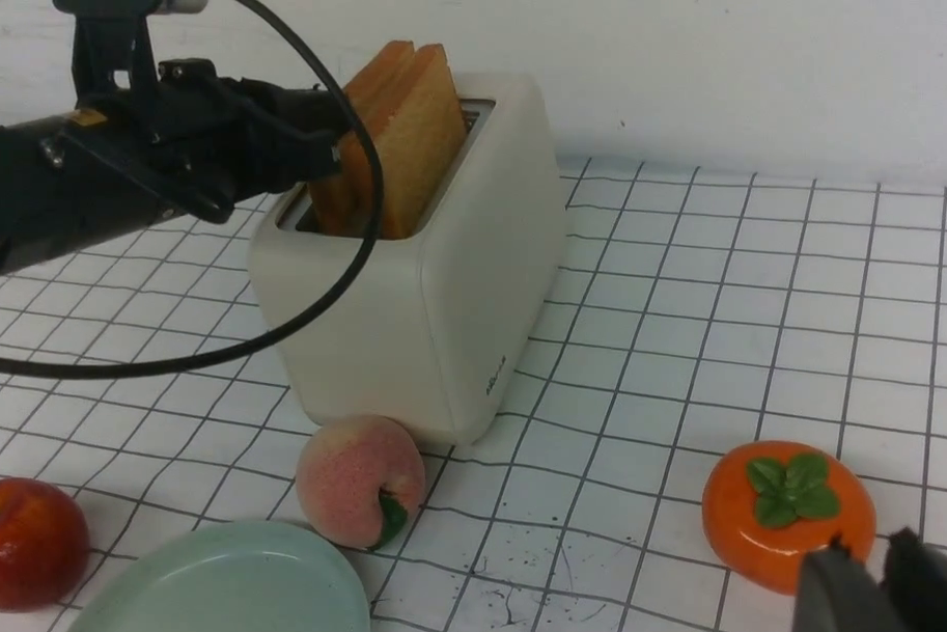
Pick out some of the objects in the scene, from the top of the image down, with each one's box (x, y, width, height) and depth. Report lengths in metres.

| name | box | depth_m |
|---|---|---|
| white toaster | [249, 74, 319, 371] | 0.525 |
| pink peach | [295, 415, 130, 135] | 0.540 |
| orange tomato | [702, 441, 174, 154] | 0.482 |

